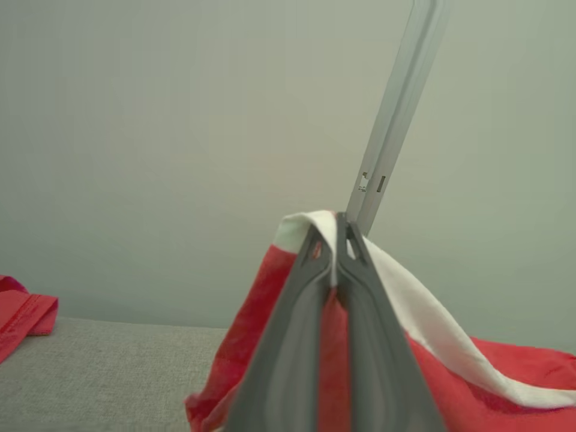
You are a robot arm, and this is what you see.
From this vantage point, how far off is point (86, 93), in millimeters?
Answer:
That's 450 millimeters.
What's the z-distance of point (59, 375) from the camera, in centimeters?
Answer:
Approximately 23.0 centimeters.
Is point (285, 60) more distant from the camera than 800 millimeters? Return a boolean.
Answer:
False
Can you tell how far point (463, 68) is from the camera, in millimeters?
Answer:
Somewhere near 500 millimeters.
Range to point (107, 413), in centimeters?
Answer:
20.8 centimeters, roughly.
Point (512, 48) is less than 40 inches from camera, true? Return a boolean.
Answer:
True
